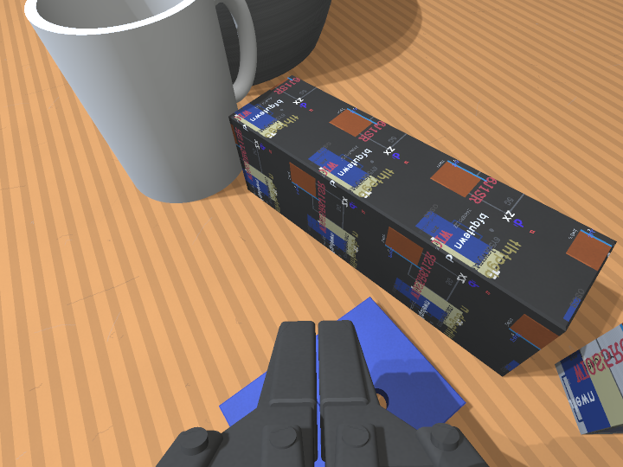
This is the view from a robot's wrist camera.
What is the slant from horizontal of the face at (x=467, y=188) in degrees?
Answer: 0°
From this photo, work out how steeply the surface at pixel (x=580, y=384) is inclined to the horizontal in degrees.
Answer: 90°
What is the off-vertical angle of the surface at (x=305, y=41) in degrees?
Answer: 19°
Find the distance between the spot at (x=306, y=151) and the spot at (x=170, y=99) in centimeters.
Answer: 6.3cm
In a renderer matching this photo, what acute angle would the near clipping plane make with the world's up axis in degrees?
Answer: 55°
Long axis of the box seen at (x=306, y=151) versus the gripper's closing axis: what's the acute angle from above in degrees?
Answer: 43°
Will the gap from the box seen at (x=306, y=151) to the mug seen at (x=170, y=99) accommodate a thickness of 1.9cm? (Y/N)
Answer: N
